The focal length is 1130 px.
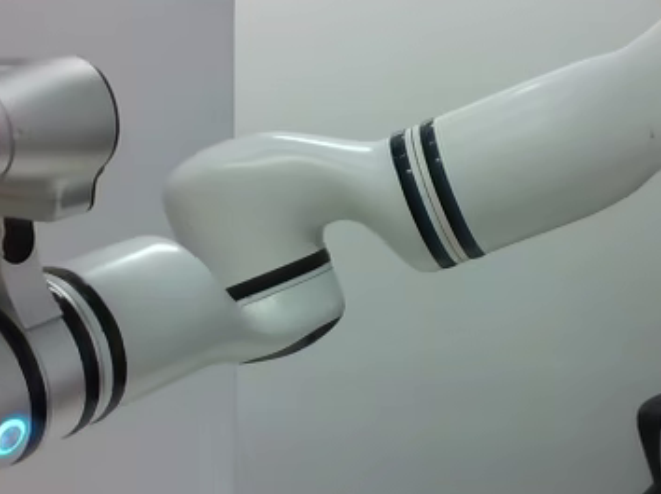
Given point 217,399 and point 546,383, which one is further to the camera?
point 546,383

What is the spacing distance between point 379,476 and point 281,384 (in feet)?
1.065

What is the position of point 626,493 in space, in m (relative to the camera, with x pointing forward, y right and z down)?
(2.717, 0.702, 0.587)

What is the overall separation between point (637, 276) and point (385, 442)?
702 mm

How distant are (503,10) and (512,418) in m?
0.943

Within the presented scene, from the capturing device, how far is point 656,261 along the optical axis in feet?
8.700

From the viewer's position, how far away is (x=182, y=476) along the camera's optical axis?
76.8 centimetres

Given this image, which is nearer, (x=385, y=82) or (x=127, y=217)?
(x=127, y=217)

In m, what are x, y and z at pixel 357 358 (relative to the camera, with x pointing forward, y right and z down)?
(2.657, 0.064, 0.263)

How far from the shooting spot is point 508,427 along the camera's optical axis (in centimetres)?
268.8

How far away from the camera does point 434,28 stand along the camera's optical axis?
244.9cm

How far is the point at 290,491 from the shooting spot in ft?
8.827

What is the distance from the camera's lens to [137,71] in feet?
2.475

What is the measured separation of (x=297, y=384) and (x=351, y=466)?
238mm

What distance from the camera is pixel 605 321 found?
2660mm

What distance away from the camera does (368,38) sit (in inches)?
96.33

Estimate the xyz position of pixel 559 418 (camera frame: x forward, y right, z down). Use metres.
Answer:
(2.688, 0.538, 0.406)

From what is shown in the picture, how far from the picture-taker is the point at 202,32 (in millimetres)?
756

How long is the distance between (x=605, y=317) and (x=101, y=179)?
6.797ft

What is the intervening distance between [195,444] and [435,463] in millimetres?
1994

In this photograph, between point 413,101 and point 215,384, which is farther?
point 413,101
